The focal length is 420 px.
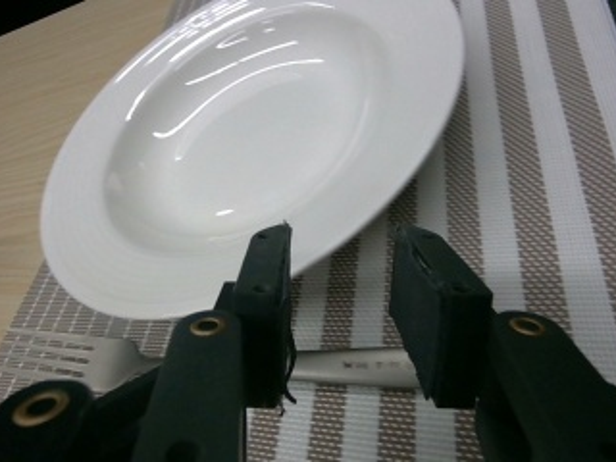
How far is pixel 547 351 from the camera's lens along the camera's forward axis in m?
0.063

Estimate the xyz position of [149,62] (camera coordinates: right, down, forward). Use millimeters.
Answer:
(-97, -103, 255)

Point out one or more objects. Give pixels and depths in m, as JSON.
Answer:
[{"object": "fork handle", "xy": [351, 366], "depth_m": 0.141}]

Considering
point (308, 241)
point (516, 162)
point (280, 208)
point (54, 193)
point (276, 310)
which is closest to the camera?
point (276, 310)

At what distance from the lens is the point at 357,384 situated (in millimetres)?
140

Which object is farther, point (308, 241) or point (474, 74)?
point (474, 74)

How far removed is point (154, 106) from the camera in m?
0.246

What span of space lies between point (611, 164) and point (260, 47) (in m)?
0.188

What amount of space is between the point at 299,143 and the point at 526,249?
0.373ft

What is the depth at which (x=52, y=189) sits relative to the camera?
215mm

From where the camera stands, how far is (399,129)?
151 millimetres

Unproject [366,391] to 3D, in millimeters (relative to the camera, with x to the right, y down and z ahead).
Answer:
(19, 53, 138)

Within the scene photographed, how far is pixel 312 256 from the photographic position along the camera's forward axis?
132mm

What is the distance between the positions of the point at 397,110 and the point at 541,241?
0.069 metres

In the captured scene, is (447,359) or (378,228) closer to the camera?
(447,359)

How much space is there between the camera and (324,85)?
0.220m

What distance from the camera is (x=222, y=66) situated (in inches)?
9.93

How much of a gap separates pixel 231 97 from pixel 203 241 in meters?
0.101
